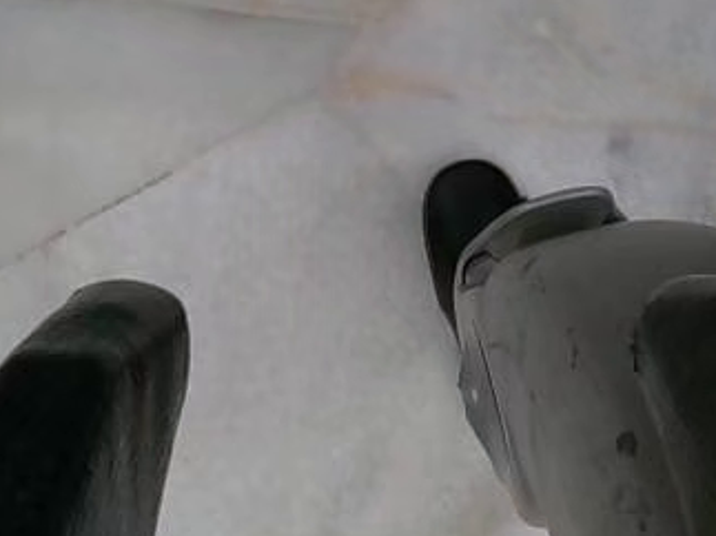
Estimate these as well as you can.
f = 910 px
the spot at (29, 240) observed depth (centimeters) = 63.4
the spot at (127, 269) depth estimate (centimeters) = 63.3
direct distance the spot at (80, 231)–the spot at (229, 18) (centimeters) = 18.1
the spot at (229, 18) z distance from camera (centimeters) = 61.0
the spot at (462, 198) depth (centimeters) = 59.6
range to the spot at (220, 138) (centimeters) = 61.9
